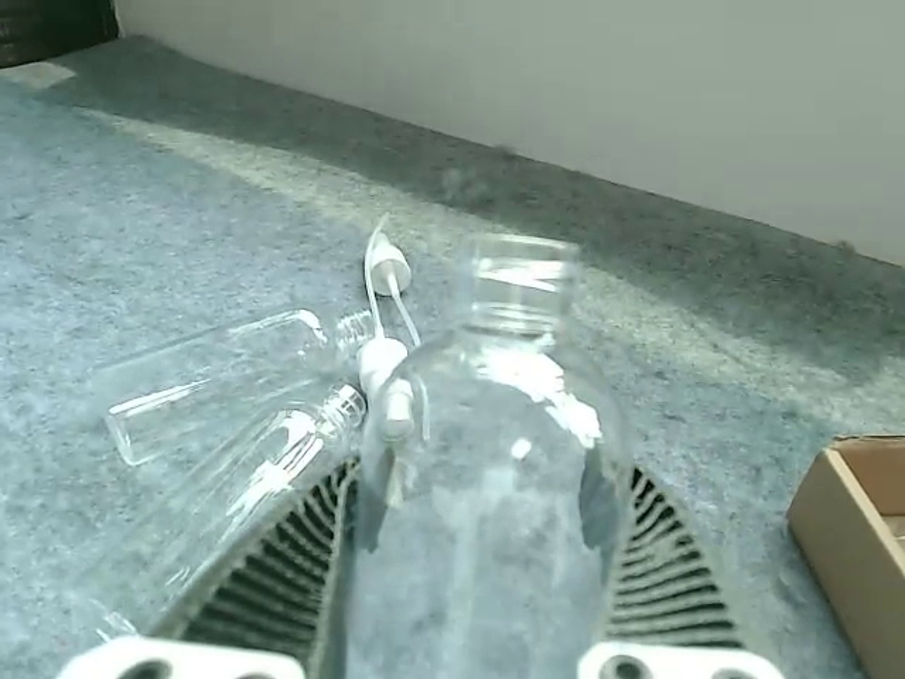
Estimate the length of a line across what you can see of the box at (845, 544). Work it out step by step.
Physical span ≈ 6.6 cm
Endpoints: (845, 437), (845, 635)
Apparent span = 635 − 437 = 198 px
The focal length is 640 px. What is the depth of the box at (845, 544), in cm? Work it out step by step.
Depth = focal length × physical span ÷ apparent span = 640 × 6.6 ÷ 198 = 21.3 cm
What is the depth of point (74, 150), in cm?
45.6
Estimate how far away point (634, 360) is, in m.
0.316
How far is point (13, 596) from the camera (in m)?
0.206
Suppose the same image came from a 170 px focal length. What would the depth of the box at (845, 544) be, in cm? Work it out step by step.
Depth = focal length × physical span ÷ apparent span = 170 × 6.6 ÷ 198 = 5.7 cm
